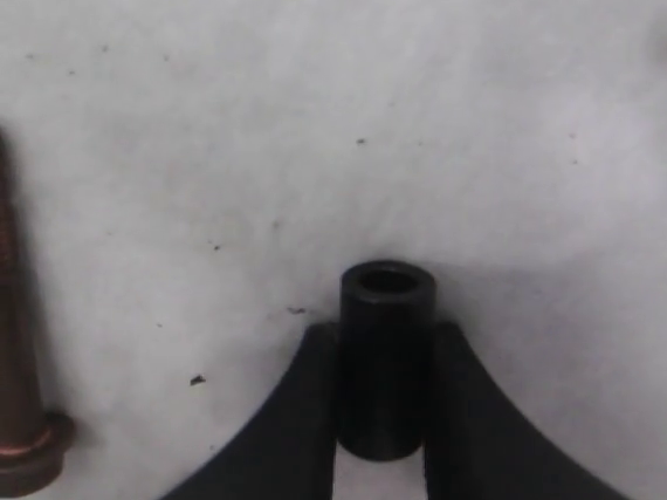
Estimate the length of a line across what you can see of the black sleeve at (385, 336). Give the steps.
Real size: about 3.7 cm
Opposite edges: (378, 461), (390, 260)
Size in the image = sqrt((390 - 378)^2 + (461 - 260)^2) = 201 px
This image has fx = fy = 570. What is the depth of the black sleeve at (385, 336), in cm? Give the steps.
Distance from the camera = focal length * real size / size in the image = 570 * 3.7 / 201 = 10.5 cm
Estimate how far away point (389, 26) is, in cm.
9.8
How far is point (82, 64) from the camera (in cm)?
10.3
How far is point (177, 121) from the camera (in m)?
0.11
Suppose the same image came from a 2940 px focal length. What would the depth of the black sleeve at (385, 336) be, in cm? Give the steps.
Distance from the camera = focal length * real size / size in the image = 2940 * 3.7 / 201 = 54.1 cm
